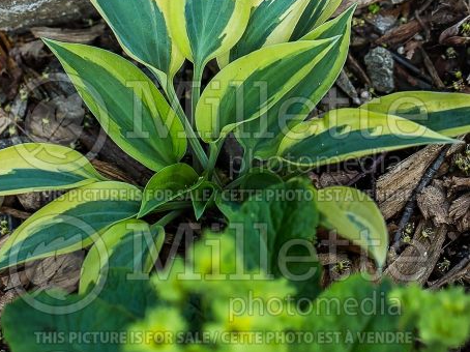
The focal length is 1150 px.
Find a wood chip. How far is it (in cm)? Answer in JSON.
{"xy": [71, 33], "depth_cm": 68.8}
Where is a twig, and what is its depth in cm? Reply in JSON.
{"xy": [414, 196], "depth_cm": 62.6}
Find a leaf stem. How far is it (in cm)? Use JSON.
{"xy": [186, 125], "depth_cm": 60.7}
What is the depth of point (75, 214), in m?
0.589
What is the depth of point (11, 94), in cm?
68.2
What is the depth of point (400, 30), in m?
0.671
